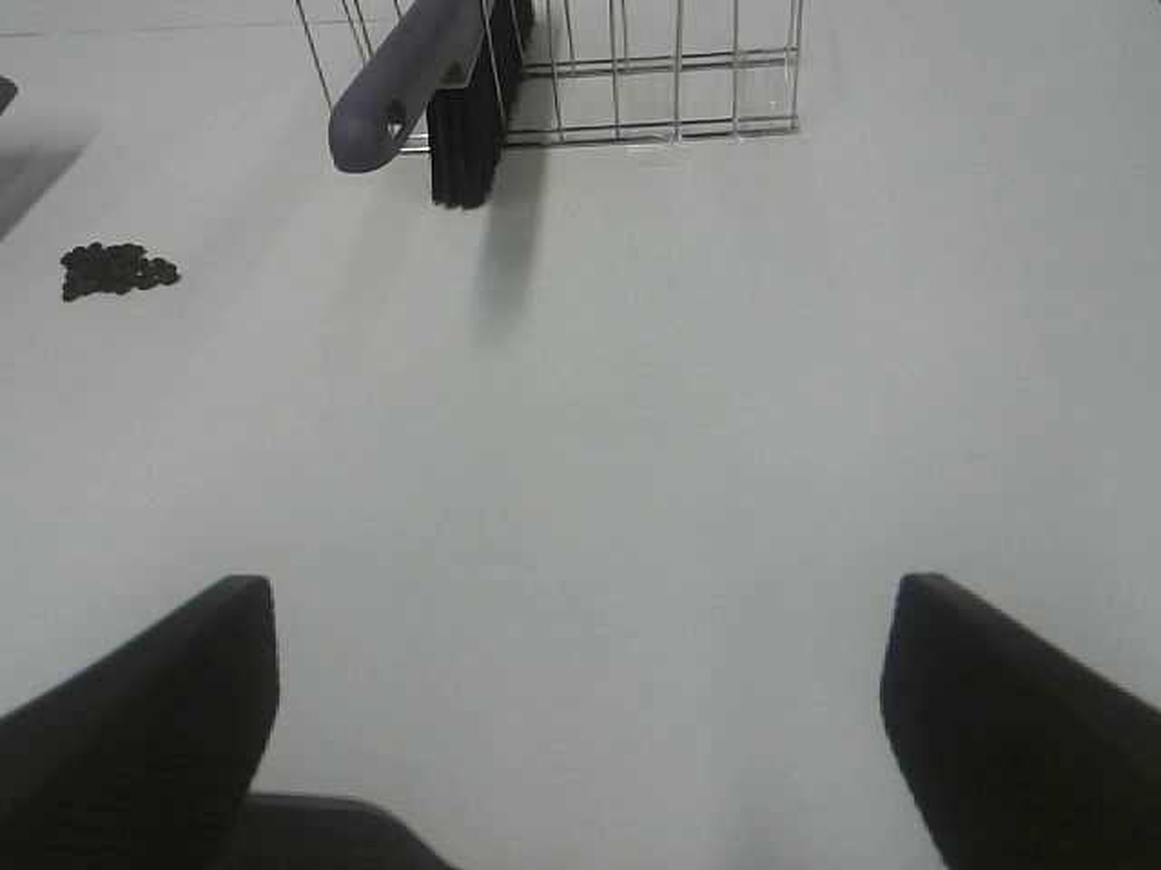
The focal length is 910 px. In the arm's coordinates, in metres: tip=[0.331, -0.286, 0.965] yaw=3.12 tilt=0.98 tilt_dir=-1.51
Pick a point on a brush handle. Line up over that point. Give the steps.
Brush handle: pixel (410, 82)
Spot straight below the gripper: below the picture
Offset right in the picture ≈ -0.088 m
Offset up in the picture ≈ 0.316 m
Picture right, in the arm's axes = (cos(yaw), sin(yaw)) = (cos(3.12), sin(3.12)) = (-1.000, 0.022)
Picture up, in the arm's axes = (-sin(yaw), cos(yaw)) = (-0.022, -1.000)
Move = offset right × picture right + offset up × picture up = -0.088 × (-1.000, 0.022) + 0.316 × (-0.022, -1.000) = (0.081, -0.318) m
Goal = tip + move = (0.331, -0.286) + (0.081, -0.318) = (0.412, -0.604) m
Length of the move = √(0.081² + (-0.318)²) = 0.328 m
Lined up before the move (within 0.02 m)? 0.328 ≥ 0.02, so no
